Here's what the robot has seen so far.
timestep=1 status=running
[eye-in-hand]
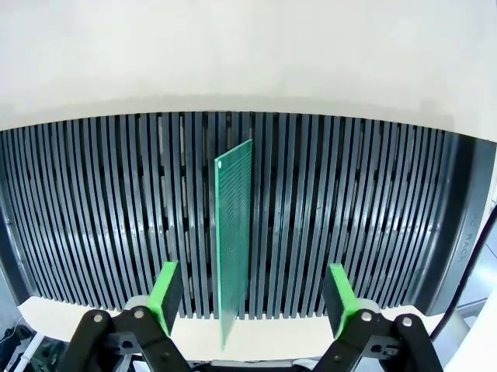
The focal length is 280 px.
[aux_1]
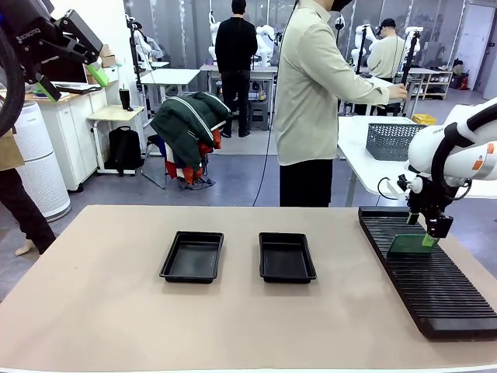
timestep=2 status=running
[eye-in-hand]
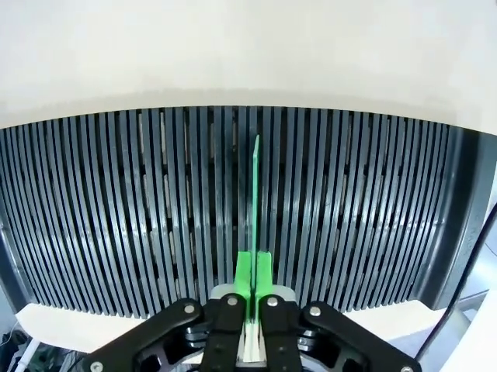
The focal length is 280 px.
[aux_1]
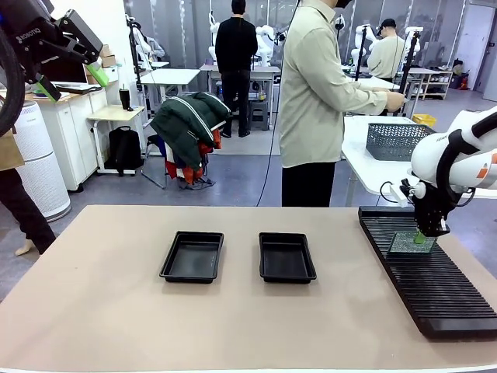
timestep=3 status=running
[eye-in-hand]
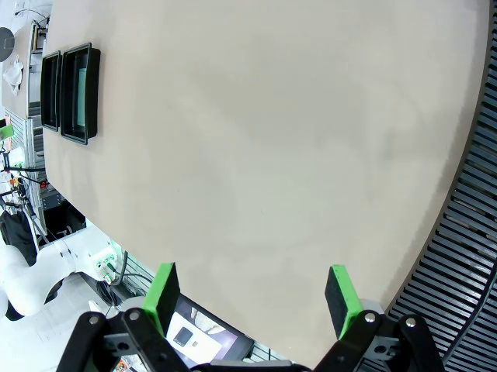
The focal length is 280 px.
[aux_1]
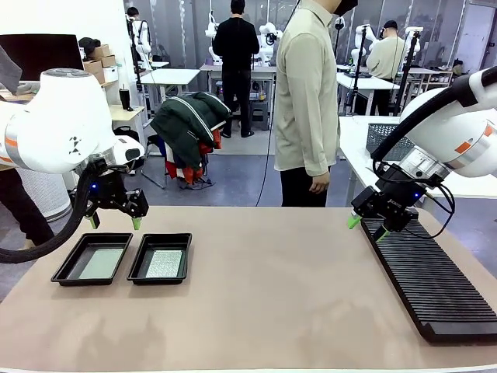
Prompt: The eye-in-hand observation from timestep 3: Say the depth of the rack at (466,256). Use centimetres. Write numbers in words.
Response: eighteen centimetres

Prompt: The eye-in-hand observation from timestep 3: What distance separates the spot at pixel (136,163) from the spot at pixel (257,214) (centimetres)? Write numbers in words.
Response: twenty-three centimetres

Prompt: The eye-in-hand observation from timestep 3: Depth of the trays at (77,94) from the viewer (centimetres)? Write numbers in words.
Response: forty-eight centimetres

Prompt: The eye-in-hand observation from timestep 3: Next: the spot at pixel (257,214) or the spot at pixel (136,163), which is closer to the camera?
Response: the spot at pixel (257,214)

